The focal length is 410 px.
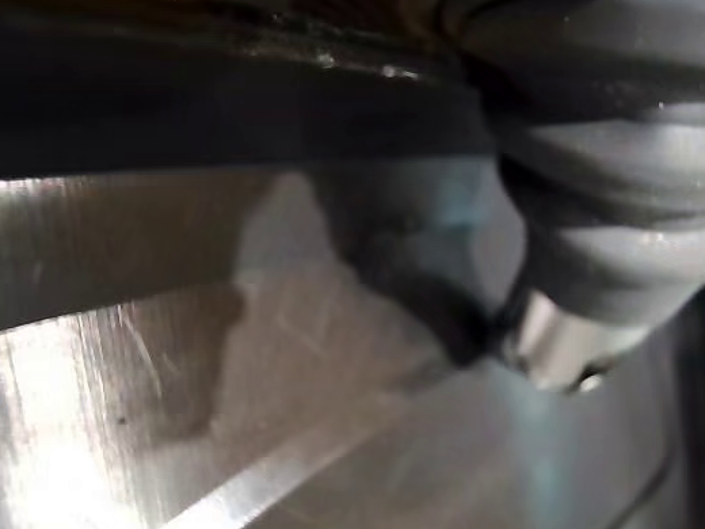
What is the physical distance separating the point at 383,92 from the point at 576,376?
0.307 feet

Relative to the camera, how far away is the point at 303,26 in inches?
2.59

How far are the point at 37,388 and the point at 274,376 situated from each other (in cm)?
4.5

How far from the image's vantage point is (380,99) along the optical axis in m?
0.084

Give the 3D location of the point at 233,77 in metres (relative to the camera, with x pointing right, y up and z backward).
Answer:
(-0.019, 0.030, -0.069)

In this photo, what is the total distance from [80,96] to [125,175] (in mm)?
13

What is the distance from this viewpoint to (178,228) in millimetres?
79

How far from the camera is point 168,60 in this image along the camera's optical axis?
0.066 m

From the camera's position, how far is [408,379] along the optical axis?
11.9cm

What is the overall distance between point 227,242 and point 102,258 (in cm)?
2.2

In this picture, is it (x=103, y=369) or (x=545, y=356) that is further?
(x=545, y=356)

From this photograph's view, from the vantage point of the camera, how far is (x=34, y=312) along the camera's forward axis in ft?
0.227

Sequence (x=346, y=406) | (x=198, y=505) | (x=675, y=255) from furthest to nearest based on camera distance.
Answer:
(x=346, y=406)
(x=198, y=505)
(x=675, y=255)

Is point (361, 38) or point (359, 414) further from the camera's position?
point (359, 414)

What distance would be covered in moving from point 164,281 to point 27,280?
0.019 m

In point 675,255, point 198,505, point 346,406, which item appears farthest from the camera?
point 346,406

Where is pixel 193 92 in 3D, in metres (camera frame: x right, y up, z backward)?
(-0.027, 0.030, -0.075)

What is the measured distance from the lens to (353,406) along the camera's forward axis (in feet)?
0.362

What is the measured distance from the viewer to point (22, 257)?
0.067 meters

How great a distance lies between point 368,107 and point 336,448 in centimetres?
8.2

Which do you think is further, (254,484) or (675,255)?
(254,484)

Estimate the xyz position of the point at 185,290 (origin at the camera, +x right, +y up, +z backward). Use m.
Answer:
(-0.032, -0.005, -0.083)

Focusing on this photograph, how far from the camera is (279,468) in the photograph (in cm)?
9.4
